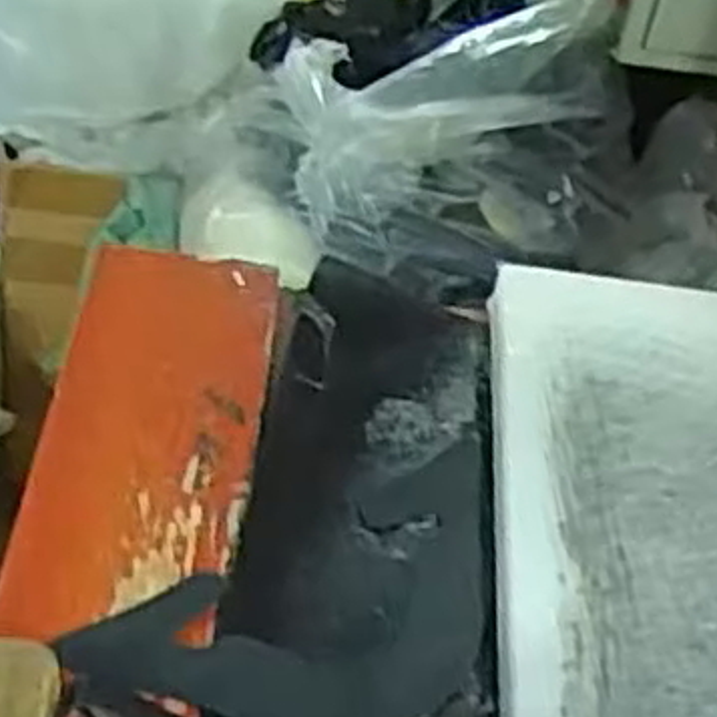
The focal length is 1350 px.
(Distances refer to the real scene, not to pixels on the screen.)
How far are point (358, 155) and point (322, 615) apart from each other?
572 mm

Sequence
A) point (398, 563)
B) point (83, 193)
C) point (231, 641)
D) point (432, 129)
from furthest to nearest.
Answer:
point (83, 193) → point (432, 129) → point (398, 563) → point (231, 641)

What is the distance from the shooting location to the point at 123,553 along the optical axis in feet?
2.172

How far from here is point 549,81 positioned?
1.267 meters

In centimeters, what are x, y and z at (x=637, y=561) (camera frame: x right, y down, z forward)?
(14.1, 10.2, 68.4)

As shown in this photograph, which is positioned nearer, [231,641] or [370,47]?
[231,641]

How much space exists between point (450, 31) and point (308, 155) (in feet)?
0.600

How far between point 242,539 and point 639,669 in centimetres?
20.2

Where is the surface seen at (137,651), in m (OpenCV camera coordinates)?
(-0.098, 0.130, 0.619)

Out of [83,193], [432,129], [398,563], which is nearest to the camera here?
[398,563]

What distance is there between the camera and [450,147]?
3.998 feet

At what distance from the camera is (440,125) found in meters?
1.189

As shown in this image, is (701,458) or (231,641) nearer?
(231,641)

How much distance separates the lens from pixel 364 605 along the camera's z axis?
0.684 m

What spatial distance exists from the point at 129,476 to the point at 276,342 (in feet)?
0.394

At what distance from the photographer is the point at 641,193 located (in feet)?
4.930

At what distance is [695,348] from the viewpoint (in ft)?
2.606

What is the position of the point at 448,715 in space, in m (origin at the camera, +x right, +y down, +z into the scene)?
(0.043, 0.167, 0.644)

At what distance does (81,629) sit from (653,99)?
101.1cm

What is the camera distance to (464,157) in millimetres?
1241

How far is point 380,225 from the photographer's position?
47.58 inches

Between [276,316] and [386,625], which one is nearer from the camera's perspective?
[386,625]

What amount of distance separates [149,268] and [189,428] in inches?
4.77
